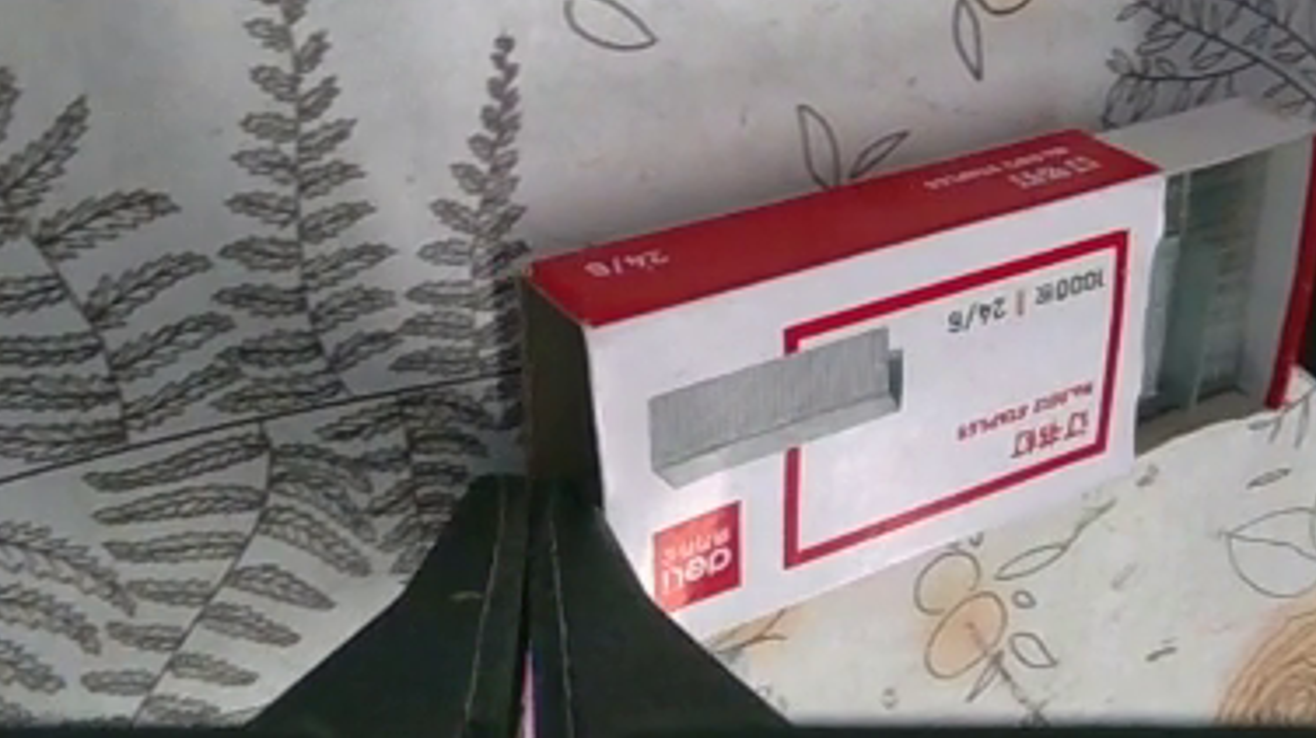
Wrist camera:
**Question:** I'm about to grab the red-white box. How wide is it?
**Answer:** 38 millimeters.

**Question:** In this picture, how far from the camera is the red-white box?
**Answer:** 144 millimeters.

